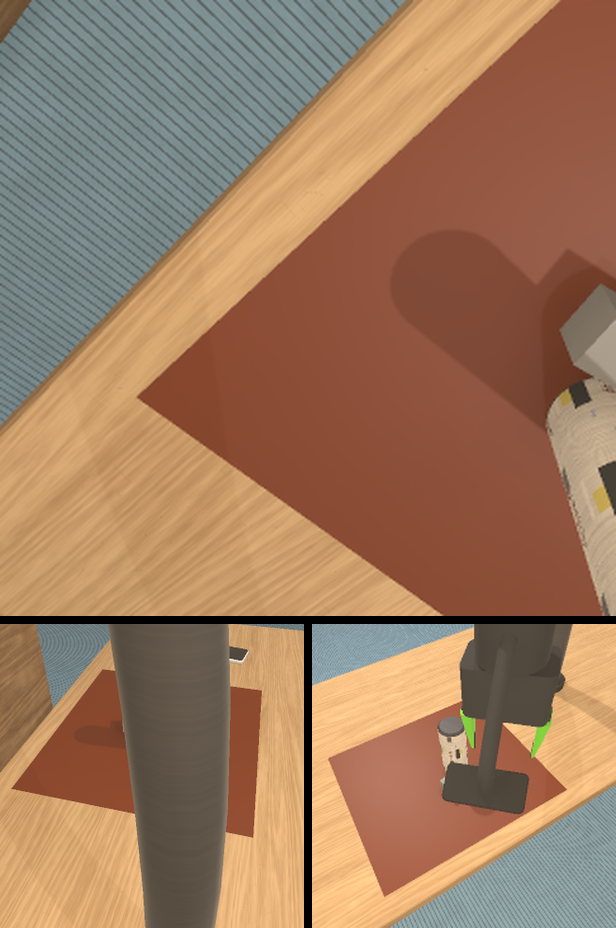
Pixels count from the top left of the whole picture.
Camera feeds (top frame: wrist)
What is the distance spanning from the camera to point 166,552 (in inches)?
17.22

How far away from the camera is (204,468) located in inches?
15.79

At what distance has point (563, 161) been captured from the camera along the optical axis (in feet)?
0.962

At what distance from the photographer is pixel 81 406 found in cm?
38.7

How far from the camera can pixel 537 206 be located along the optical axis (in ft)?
0.999

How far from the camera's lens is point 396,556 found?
422mm

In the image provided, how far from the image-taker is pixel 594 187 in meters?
0.297

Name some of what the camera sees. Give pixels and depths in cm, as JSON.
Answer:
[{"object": "block", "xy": [613, 339], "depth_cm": 29.9}]

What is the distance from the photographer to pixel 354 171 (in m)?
0.306

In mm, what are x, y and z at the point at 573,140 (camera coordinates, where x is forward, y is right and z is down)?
(288, 113, -72)

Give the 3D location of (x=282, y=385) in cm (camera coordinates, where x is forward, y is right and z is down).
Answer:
(36.7, -1.2, 4.0)
